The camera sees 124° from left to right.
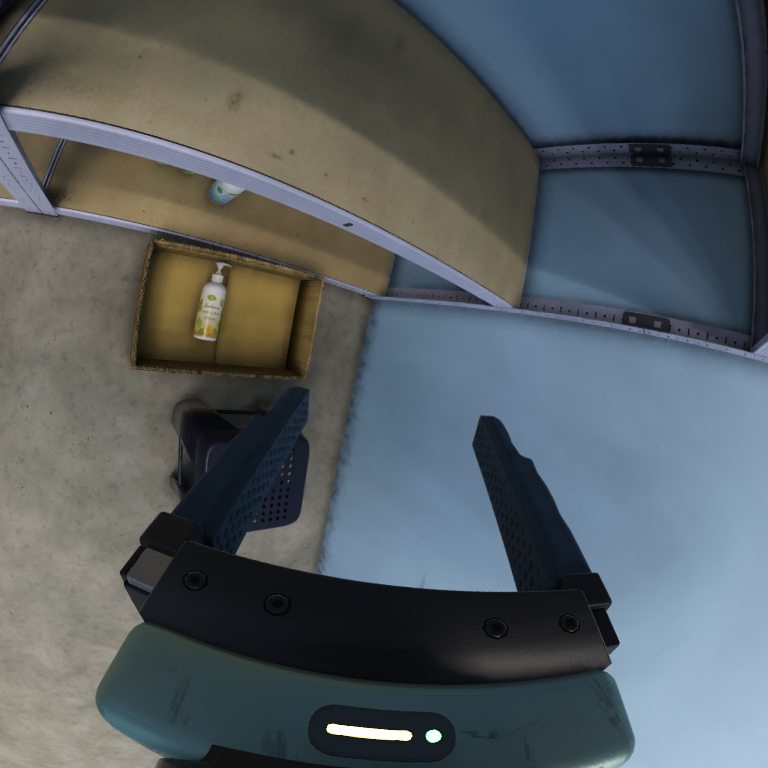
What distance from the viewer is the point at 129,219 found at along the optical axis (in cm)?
50.5

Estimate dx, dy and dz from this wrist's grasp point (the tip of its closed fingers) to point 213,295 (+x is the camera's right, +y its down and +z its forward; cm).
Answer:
(-36.2, -20.2, 50.4)

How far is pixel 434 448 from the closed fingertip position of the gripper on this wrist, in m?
0.700

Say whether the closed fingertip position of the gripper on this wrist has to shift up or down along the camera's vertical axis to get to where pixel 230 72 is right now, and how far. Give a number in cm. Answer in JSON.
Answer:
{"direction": "up", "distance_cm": 32.7}

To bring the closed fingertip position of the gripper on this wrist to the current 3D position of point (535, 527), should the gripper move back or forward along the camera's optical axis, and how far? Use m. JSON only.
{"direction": "back", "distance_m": 0.077}

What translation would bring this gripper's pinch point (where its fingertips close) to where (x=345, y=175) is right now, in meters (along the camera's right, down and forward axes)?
(-0.049, -0.257, 0.193)

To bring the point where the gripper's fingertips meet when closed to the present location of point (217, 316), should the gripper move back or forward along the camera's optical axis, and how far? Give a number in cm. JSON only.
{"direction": "forward", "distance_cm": 52.4}

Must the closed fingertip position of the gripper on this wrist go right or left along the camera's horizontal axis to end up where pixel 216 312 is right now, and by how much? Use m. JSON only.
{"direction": "left", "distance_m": 0.360}

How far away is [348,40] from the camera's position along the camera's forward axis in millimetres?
299

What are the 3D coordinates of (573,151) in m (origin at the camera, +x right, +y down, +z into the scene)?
(0.422, -0.518, 0.594)

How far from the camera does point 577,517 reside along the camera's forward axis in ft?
1.903

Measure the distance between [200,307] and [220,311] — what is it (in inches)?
1.80

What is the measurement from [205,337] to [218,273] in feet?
0.464

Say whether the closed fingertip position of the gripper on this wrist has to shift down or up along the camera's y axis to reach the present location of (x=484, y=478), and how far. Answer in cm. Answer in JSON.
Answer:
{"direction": "down", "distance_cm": 2.3}

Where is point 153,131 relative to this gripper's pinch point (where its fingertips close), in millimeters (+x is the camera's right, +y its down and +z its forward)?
(-209, -240, 44)

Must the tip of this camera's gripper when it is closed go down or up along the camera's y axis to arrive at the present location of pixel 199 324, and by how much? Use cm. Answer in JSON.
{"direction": "up", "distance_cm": 14.2}

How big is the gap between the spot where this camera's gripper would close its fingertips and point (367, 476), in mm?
869

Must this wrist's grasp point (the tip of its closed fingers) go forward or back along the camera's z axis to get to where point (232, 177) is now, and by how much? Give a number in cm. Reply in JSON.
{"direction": "forward", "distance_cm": 13.0}

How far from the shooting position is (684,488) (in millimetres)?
441

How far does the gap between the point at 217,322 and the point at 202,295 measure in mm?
68
